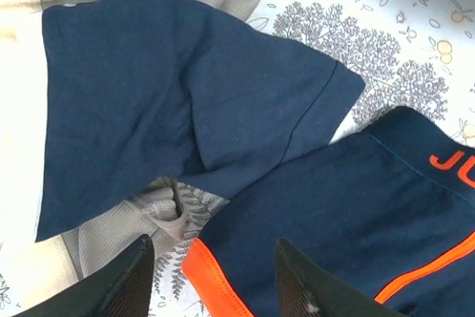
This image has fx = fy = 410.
Operator: Follow the gripper's pointing line: does it get within 1 cm of the dark blue cloth located at [195, 99]? Yes or no?
Robot: No.
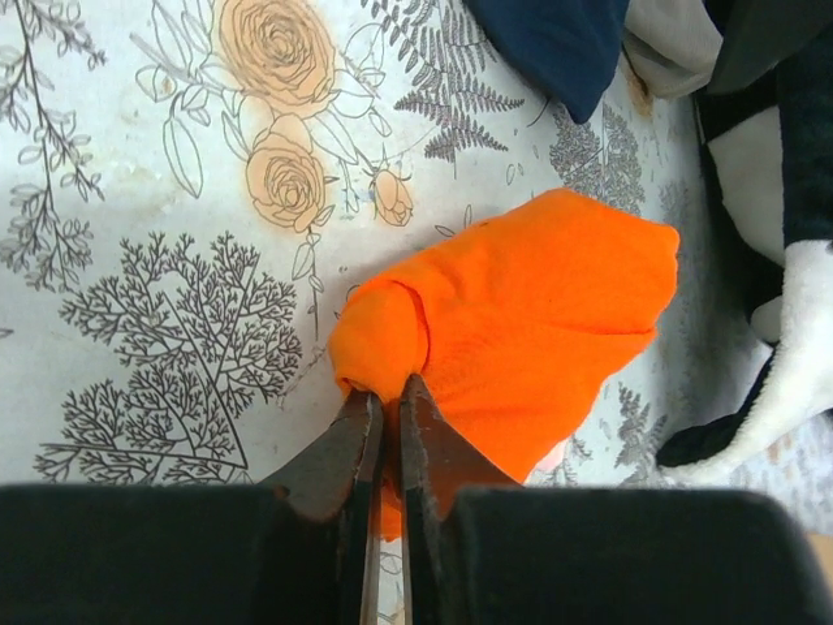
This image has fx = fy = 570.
Operator: Follow the gripper's pointing line: does it get within 5 cm of the dark blue cloth located at [556, 38]? Yes or no?
Robot: No.
